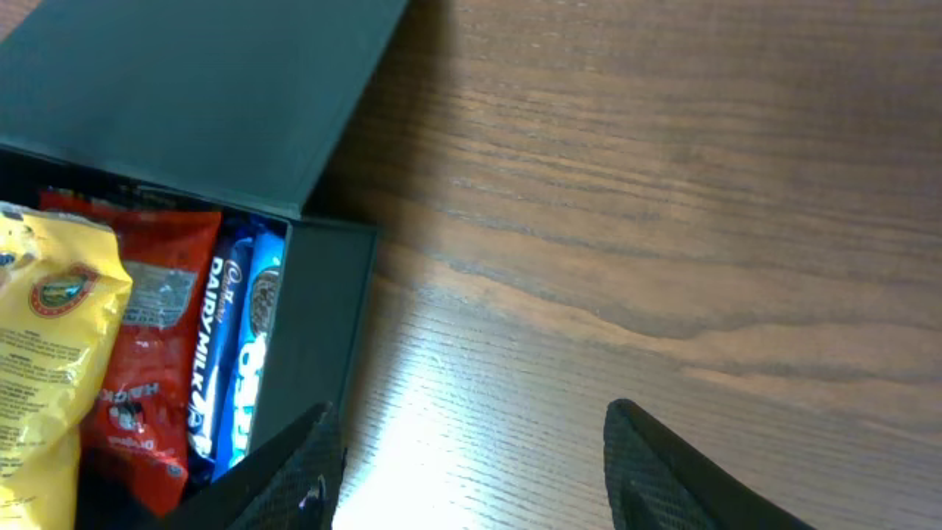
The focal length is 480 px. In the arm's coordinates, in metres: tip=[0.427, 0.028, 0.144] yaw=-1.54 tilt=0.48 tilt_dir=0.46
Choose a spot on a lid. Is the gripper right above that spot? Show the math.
Lid: at (184, 94)
Spot straight below the gripper: (530, 331)
Gap right in the image: about -0.153 m
Gap up in the image: about 0.111 m
Image right, in the arm's axes = (cos(yaw), sin(yaw)) = (cos(-1.54), sin(-1.54)) = (0.031, -1.000)
Image up, in the arm's axes = (-sin(yaw), cos(yaw)) = (1.000, 0.031)
Move = gap right * image right + gap up * image up = -0.153 * (0.031, -1.000) + 0.111 * (1.000, 0.031) = (0.106, 0.156) m
Goal = tip + move = (0.427, 0.028) + (0.106, 0.156) = (0.533, 0.184) m
Distance to move = sqrt(0.106^2 + 0.156^2) = 0.189 m
Lined up (within 0.02 m)? 0.189 >= 0.02, so no
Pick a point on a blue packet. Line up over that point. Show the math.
Blue packet: at (227, 281)
Spot straight below the gripper: (530, 331)
Gap right in the image: about -0.151 m
Gap up in the image: about 0.025 m
Image right, in the arm's axes = (cos(yaw), sin(yaw)) = (cos(-1.54), sin(-1.54)) = (0.031, -1.000)
Image up, in the arm's axes = (-sin(yaw), cos(yaw)) = (1.000, 0.031)
Move = gap right * image right + gap up * image up = -0.151 * (0.031, -1.000) + 0.025 * (1.000, 0.031) = (0.020, 0.152) m
Goal = tip + move = (0.427, 0.028) + (0.020, 0.152) = (0.447, 0.180) m
Distance to move = sqrt(0.020^2 + 0.152^2) = 0.153 m
Already lined up (within 0.02 m)? 0.153 >= 0.02, so no
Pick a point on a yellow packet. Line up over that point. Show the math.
Yellow packet: at (64, 277)
Spot straight below the gripper: (530, 331)
Gap right in the image: about -0.200 m
Gap up in the image: about 0.027 m
Image right, in the arm's axes = (cos(yaw), sin(yaw)) = (cos(-1.54), sin(-1.54)) = (0.031, -1.000)
Image up, in the arm's axes = (-sin(yaw), cos(yaw)) = (1.000, 0.031)
Move = gap right * image right + gap up * image up = -0.200 * (0.031, -1.000) + 0.027 * (1.000, 0.031) = (0.021, 0.201) m
Goal = tip + move = (0.427, 0.028) + (0.021, 0.201) = (0.448, 0.229) m
Distance to move = sqrt(0.021^2 + 0.201^2) = 0.202 m
Already lined up (within 0.02 m)? 0.202 >= 0.02, so no
